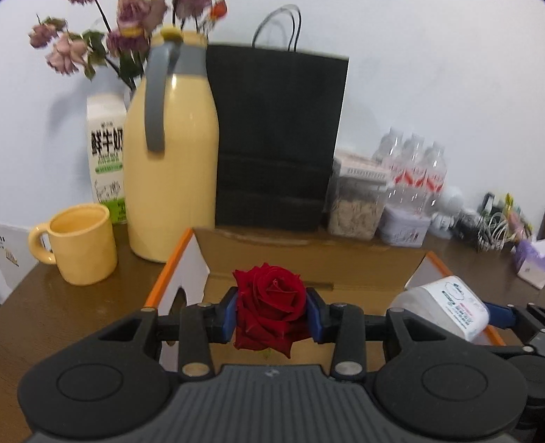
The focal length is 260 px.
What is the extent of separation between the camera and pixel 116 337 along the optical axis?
7.5cm

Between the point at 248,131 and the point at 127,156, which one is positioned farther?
the point at 248,131

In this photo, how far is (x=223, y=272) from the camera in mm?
333

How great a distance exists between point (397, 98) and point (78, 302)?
0.691 metres

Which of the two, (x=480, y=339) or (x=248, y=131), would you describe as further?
(x=248, y=131)

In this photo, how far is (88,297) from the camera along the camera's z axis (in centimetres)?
25.6

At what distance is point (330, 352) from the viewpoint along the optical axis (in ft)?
0.806

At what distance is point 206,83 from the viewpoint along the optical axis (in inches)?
12.20

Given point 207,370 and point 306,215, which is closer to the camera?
point 207,370

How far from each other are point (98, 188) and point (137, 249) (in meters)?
0.148

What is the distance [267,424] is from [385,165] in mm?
559

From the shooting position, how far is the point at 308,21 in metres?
0.424

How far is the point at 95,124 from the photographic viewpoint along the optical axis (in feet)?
1.086

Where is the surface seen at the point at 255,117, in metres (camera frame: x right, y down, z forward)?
(-0.029, -0.176, 0.417)

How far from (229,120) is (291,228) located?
0.743 ft

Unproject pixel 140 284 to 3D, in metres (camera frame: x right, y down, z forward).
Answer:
(-0.169, 0.080, 0.297)

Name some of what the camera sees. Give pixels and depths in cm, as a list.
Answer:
- grey handle [154,106]: 23.1 cm
- white milk carton [106,159]: 36.6 cm
- dark red rose bloom [269,303]: 12.5 cm
- black paper carrier bag [275,142]: 43.2 cm
- yellow ceramic mug [79,243]: 25.0 cm

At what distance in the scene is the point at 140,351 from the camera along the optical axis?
6.3 cm
